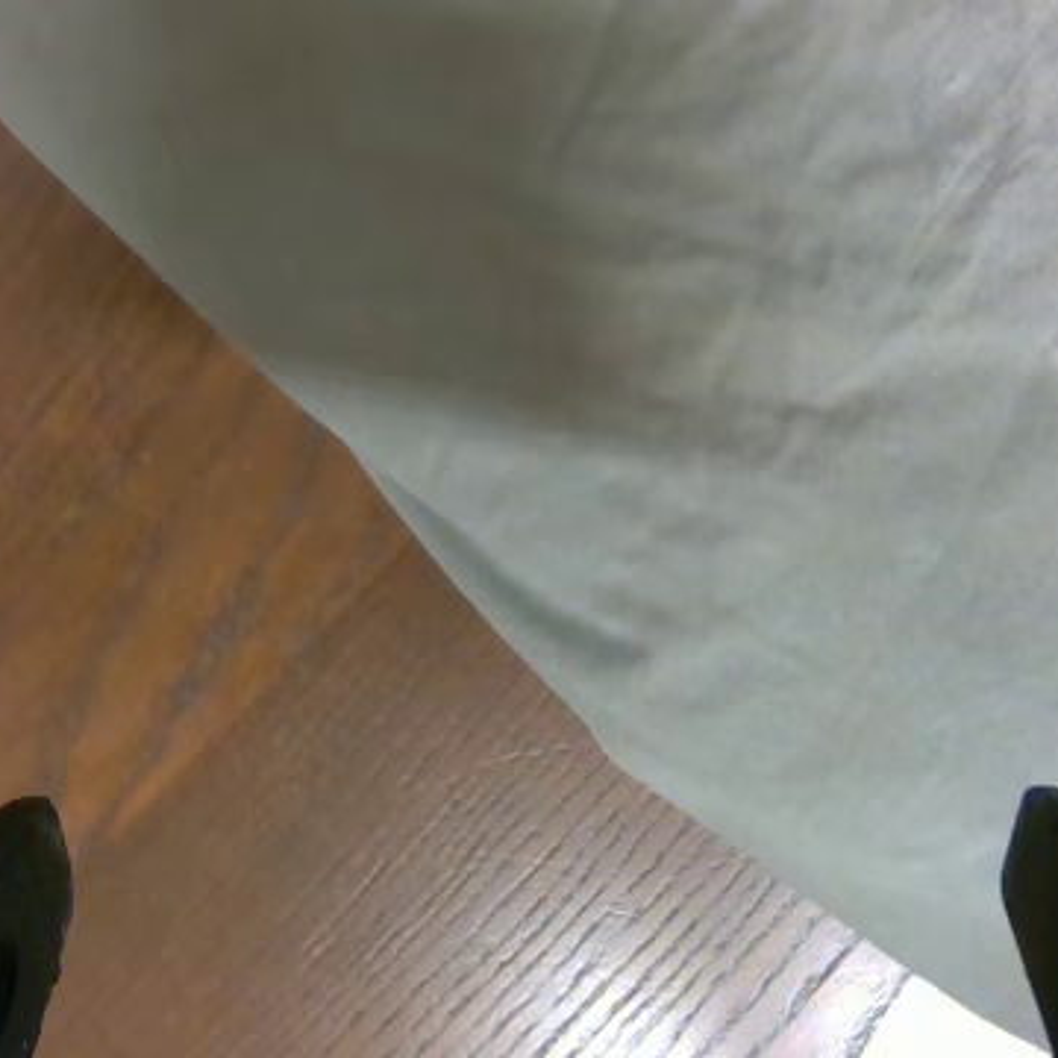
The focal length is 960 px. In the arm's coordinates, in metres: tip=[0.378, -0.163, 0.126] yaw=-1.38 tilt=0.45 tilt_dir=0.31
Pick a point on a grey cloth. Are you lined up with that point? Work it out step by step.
Grey cloth: at (874, 342)
Going straight down, the gripper lands at: (559, 701)
Error right in the image ≈ 0.061 m
Error up in the image ≈ 0.073 m
Image right, in the arm's axes = (cos(yaw), sin(yaw)) = (cos(-1.38), sin(-1.38)) = (0.190, -0.982)
Image up, in the arm's axes = (-sin(yaw), cos(yaw)) = (0.982, 0.190)
Move = error right * image right + error up * image up = 0.061 * (0.190, -0.982) + 0.073 * (0.982, 0.190) = (0.083, -0.046) m
Goal = tip + move = (0.378, -0.163) + (0.083, -0.046) = (0.461, -0.209) m
Distance to move = sqrt(0.083^2 + (-0.046)^2) = 0.095 m
Lined up (within 0.02 m)? 0.095 >= 0.02, so no
